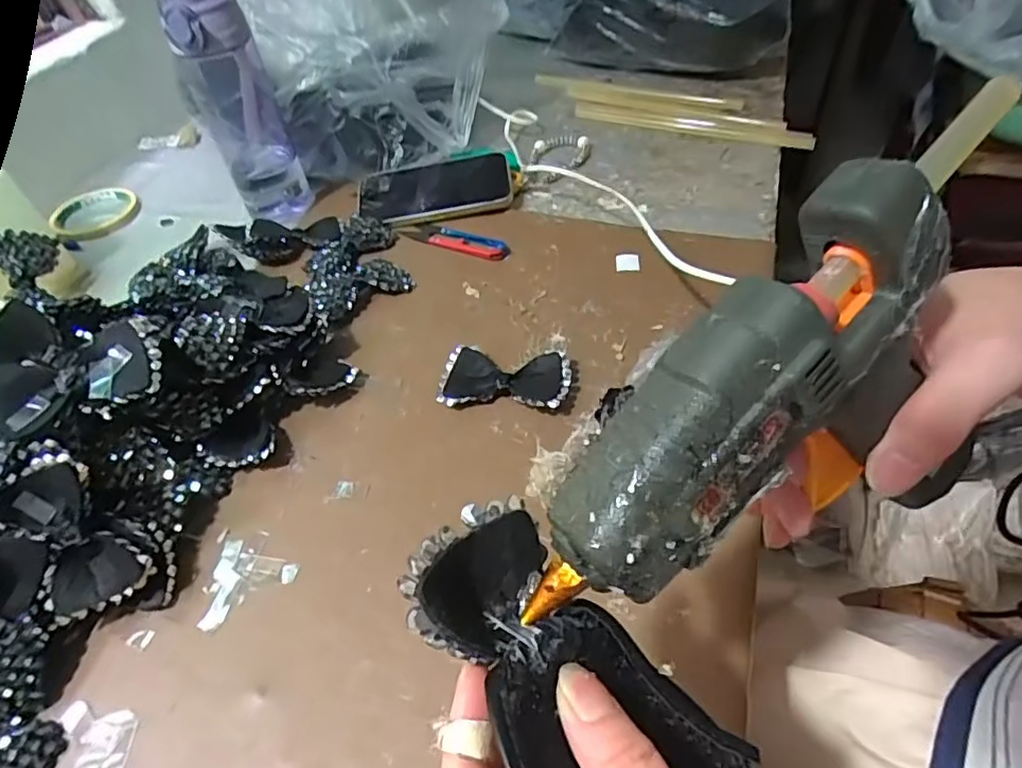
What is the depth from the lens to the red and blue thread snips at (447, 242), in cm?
58.2
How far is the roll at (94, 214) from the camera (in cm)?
67.2
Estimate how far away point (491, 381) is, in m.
0.441
